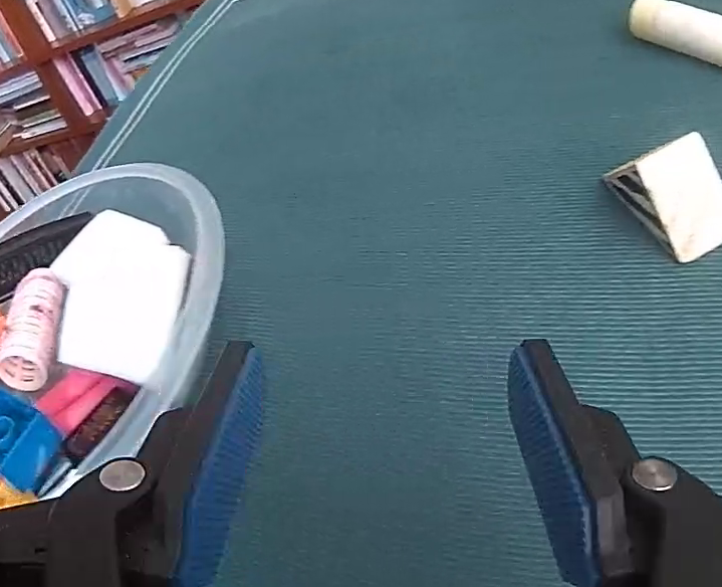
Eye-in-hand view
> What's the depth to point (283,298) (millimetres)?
264
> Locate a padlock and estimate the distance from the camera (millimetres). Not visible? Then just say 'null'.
null
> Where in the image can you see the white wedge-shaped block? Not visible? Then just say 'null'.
(677,197)
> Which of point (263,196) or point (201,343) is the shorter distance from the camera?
point (201,343)
